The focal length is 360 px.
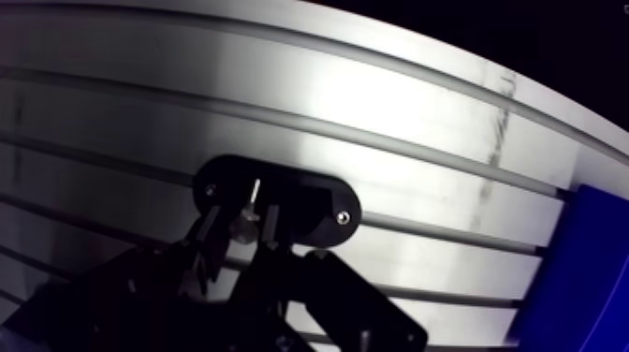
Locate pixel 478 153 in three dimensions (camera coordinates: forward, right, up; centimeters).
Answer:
(22.4, 11.4, 2.2)

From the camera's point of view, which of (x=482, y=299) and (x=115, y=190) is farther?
(x=482, y=299)

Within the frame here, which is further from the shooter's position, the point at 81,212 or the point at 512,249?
the point at 512,249

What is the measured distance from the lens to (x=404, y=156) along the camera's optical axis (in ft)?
0.729

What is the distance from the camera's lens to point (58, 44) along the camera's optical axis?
0.622 feet

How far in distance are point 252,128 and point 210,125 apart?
0.026 metres

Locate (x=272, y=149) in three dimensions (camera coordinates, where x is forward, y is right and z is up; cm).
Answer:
(21.7, -2.3, 2.2)

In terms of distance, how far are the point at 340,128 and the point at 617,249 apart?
0.217 meters

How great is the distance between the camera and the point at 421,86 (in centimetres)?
21.2

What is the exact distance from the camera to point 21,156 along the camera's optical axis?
0.675ft

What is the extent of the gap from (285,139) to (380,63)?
7.7cm

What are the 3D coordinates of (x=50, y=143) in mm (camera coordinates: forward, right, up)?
(210, -190, 31)

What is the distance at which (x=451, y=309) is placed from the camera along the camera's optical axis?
25.4 centimetres

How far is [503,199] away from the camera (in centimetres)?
23.4

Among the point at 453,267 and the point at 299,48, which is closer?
the point at 299,48

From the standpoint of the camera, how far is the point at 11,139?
8.10 inches

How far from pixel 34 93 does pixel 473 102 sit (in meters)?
0.308

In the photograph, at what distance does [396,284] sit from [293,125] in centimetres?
13.1

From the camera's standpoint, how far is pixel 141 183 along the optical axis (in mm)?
218

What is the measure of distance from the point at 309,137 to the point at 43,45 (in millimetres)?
204

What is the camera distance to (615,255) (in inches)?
7.13
